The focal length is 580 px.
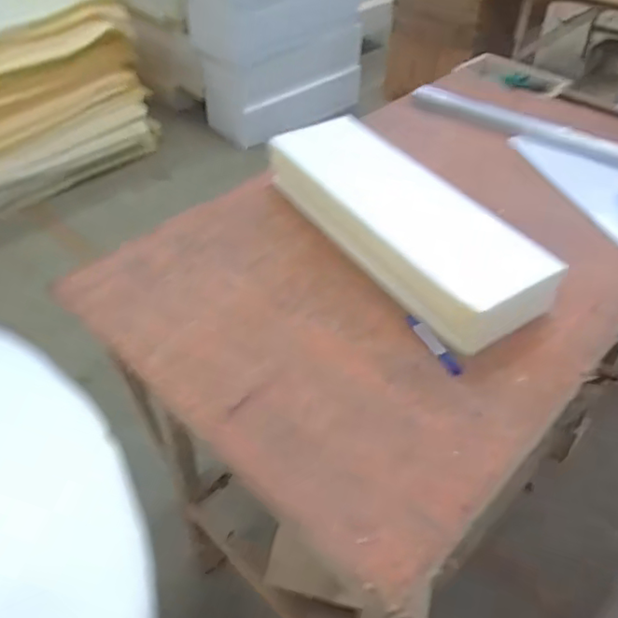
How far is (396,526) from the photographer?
0.686m

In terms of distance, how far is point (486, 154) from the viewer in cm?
129.6

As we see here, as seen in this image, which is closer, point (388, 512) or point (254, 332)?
point (388, 512)

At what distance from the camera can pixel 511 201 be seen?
4.005 feet

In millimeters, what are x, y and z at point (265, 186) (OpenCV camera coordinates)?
(-91, -258, 1217)

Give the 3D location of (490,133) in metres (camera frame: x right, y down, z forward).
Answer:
(0.415, -0.400, 1.321)

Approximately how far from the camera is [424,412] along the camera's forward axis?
0.792m

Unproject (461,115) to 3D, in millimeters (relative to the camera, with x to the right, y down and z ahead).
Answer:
(351, -446, 1330)

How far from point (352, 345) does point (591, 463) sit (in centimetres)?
98.7

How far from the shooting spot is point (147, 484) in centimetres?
124.1

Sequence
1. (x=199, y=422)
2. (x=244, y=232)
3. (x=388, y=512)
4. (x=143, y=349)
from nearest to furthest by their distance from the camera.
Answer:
(x=388, y=512)
(x=199, y=422)
(x=143, y=349)
(x=244, y=232)

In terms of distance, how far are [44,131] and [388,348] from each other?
6.921ft

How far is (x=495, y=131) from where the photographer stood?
1.320 metres

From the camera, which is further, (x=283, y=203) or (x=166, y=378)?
(x=283, y=203)

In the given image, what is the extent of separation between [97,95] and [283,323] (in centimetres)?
217.0

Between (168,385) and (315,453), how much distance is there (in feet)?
0.765

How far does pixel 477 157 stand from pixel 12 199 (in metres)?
1.891

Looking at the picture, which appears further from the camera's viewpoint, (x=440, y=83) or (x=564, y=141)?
(x=440, y=83)

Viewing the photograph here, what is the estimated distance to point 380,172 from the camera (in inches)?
42.39

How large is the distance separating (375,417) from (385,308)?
0.692 feet

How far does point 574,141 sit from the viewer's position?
4.164 ft

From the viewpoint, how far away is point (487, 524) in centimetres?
116.8

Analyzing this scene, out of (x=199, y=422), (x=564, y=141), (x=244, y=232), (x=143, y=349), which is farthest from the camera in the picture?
(x=564, y=141)
